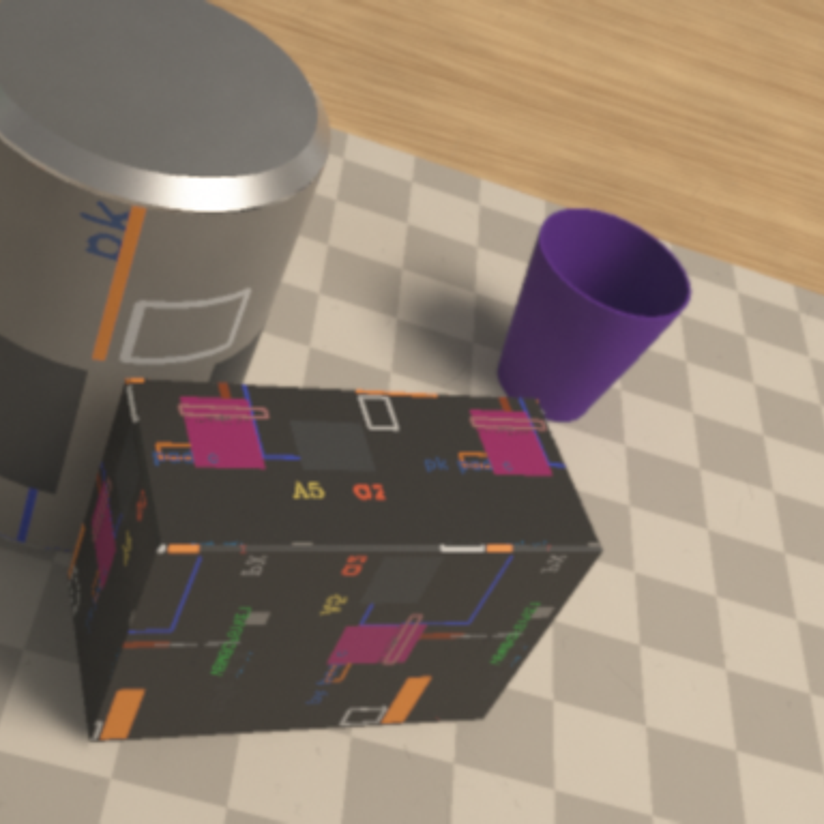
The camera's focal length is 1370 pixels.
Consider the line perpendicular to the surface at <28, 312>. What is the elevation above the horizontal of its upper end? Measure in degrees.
approx. 0 deg
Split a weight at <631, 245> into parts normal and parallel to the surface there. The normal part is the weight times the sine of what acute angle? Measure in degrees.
approx. 8 deg
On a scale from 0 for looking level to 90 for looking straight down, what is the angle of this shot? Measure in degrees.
approx. 41 deg
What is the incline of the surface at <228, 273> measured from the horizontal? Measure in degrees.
approx. 90 deg
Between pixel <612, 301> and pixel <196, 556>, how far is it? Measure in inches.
approx. 8.1 inches
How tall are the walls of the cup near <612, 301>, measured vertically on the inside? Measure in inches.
approx. 1.9 inches
